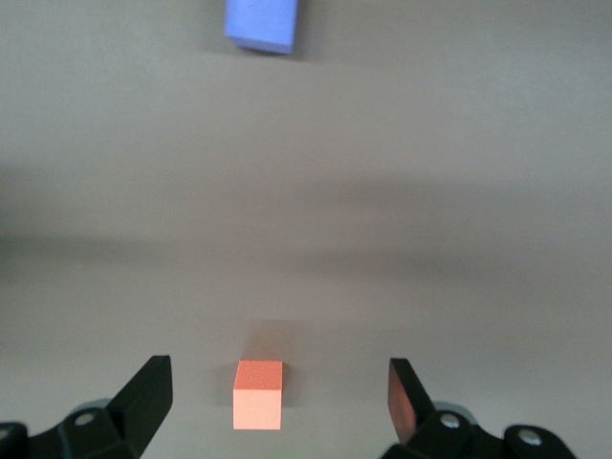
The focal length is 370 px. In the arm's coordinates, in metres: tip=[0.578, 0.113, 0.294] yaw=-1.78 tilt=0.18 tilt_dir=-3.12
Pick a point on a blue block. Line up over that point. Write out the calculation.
Blue block: pixel (258, 24)
Spot straight below the gripper: (286, 211)
Gap right in the picture ~ -0.019 m
Gap up in the picture ~ 0.188 m
Picture right, in the arm's axes = (cos(yaw), sin(yaw)) = (cos(-1.78), sin(-1.78)) = (-0.208, -0.978)
Picture up, in the arm's axes = (-sin(yaw), cos(yaw)) = (0.978, -0.208)
Move = gap right * picture right + gap up * picture up = -0.019 * (-0.208, -0.978) + 0.188 * (0.978, -0.208) = (0.188, -0.021) m
New position = tip + move = (0.578, 0.113) + (0.188, -0.021) = (0.766, 0.092) m
Distance to move = sqrt(0.188**2 + (-0.021)**2) = 0.189 m
Lined up before the move (within 0.02 m)? 0.189 >= 0.02, so no
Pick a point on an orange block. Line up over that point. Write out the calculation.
Orange block: pixel (258, 384)
Spot straight below the gripper: (286, 211)
Gap right in the picture ~ -0.042 m
Gap up in the picture ~ -0.213 m
Picture right, in the arm's axes = (cos(yaw), sin(yaw)) = (cos(-1.78), sin(-1.78)) = (-0.208, -0.978)
Picture up, in the arm's axes = (-sin(yaw), cos(yaw)) = (0.978, -0.208)
Move = gap right * picture right + gap up * picture up = -0.042 * (-0.208, -0.978) + (-0.213) * (0.978, -0.208) = (-0.200, 0.085) m
New position = tip + move = (0.578, 0.113) + (-0.200, 0.085) = (0.378, 0.198) m
Distance to move = sqrt((-0.200)**2 + 0.085**2) = 0.217 m
Lined up before the move (within 0.02 m)? 0.217 >= 0.02, so no
